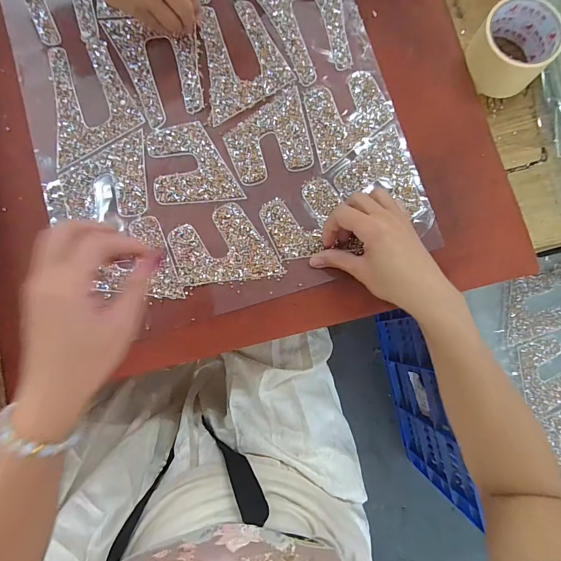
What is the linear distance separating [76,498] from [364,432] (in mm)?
830

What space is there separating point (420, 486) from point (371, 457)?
15.2cm

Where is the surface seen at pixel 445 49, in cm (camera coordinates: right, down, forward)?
(20.1, -27.9, 40.9)

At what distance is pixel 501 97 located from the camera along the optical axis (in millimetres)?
407

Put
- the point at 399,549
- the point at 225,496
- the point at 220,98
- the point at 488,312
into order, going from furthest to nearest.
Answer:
1. the point at 399,549
2. the point at 488,312
3. the point at 220,98
4. the point at 225,496

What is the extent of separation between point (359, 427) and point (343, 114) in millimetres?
928

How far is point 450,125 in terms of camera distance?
1.306 feet

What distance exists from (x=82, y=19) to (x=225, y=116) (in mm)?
216

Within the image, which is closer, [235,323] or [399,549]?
[235,323]

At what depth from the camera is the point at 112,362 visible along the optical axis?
0.254 m

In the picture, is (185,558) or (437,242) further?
(437,242)

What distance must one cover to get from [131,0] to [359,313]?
38.3cm

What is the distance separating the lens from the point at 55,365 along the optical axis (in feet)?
0.775

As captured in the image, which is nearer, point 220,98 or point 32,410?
point 32,410

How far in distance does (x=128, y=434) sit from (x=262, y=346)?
22.5cm

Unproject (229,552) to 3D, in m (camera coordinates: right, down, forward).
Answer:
(-0.037, 0.200, 0.244)

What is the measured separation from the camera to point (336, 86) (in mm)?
403

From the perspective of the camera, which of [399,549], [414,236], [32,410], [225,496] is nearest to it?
[32,410]

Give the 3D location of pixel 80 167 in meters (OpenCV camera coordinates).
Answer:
(-0.228, -0.128, 0.393)

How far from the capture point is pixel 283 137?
395 mm

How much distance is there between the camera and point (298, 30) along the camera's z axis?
16.19 inches

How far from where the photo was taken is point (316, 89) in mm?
402

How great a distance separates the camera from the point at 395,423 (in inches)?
38.95
